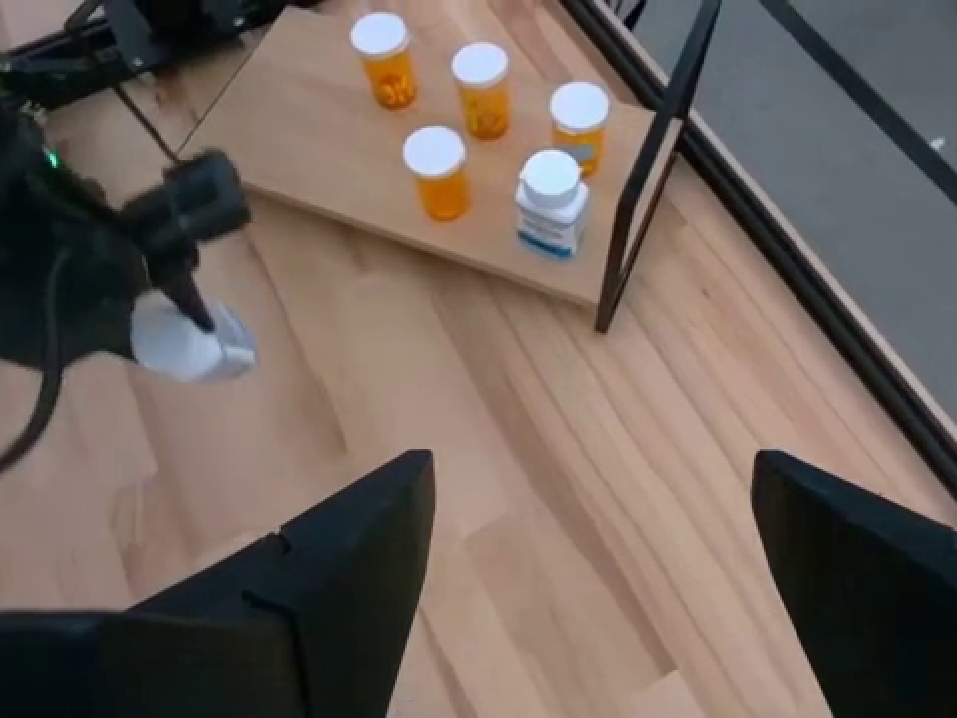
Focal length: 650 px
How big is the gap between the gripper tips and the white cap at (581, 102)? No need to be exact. ~44 cm
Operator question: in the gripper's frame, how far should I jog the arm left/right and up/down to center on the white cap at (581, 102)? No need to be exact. 2 cm to the right; 7 cm up
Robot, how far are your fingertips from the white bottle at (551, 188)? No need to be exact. ~36 cm
